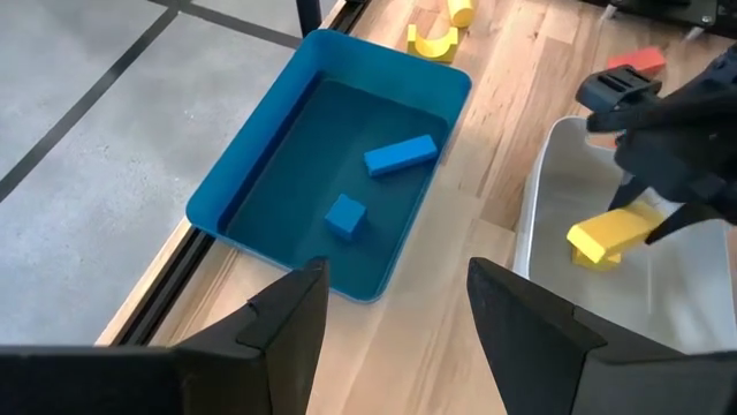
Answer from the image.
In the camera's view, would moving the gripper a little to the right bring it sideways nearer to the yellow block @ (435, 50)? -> yes
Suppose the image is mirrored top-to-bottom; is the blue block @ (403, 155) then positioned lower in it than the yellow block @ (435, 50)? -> no
